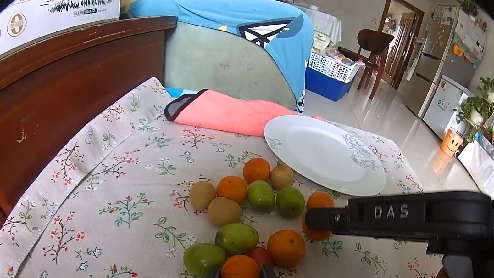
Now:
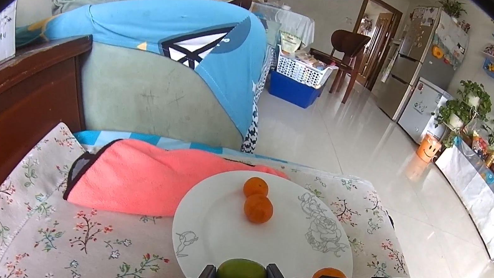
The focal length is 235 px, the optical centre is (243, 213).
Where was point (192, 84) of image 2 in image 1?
[261, 58]
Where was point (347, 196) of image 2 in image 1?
[377, 145]
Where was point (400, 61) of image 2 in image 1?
[423, 60]
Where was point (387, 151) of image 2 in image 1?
[412, 143]
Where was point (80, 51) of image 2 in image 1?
[168, 26]
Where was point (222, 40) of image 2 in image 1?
[284, 29]
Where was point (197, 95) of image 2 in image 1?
[264, 67]
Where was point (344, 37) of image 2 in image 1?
[369, 35]
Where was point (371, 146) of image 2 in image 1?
[397, 137]
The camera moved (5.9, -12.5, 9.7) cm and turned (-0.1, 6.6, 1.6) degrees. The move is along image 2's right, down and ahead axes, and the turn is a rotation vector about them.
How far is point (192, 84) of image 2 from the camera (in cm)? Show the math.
Match in image 1: (261, 58)
Lens distortion: too large to triangulate
Estimated depth ~ 31.6 cm
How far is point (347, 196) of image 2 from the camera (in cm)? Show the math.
Match in image 1: (377, 145)
Lens distortion: too large to triangulate
Estimated depth ~ 36.8 cm
